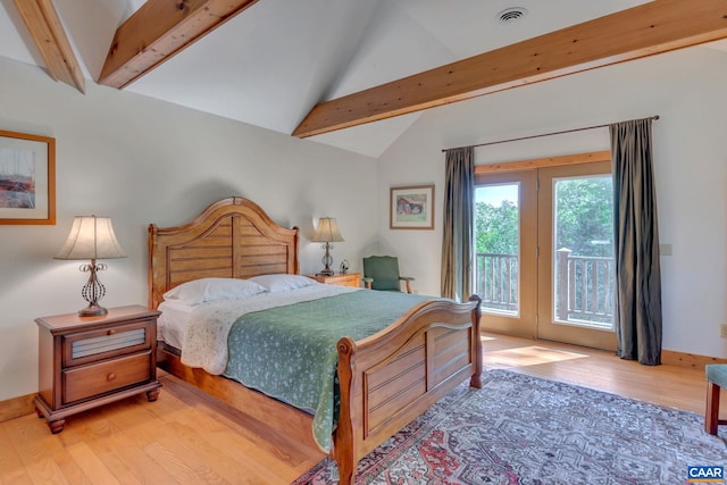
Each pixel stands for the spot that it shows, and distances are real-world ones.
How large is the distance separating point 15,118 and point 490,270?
489 cm

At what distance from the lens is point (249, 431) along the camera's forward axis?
246 centimetres

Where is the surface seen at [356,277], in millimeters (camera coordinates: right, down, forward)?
(-97, 462, 4875)

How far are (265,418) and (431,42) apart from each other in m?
3.82

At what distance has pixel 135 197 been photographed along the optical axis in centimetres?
322

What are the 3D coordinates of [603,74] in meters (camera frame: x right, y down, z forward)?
(2.54, -1.78, 3.93)

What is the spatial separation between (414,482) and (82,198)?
10.2ft

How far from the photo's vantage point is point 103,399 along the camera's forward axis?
2592 mm

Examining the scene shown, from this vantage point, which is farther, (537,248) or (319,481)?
(537,248)

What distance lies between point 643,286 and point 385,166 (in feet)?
12.0

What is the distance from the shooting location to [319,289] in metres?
3.78

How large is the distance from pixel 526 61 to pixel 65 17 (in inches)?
128

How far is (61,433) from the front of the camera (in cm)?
241

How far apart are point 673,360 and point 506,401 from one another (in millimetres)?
2061

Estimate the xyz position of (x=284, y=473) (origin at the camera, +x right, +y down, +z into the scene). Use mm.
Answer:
(-431, 1258, 2025)

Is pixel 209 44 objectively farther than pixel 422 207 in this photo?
No

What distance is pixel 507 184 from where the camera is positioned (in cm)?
468

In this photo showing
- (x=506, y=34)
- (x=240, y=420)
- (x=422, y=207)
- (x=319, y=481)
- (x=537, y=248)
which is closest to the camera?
(x=319, y=481)

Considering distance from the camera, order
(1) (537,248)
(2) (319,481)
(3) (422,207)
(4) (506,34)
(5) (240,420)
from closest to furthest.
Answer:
(2) (319,481)
(5) (240,420)
(4) (506,34)
(1) (537,248)
(3) (422,207)

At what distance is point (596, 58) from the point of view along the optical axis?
8.16 feet

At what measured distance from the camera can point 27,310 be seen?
2688 millimetres

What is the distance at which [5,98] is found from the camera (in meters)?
2.58

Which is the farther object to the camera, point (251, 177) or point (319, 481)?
point (251, 177)
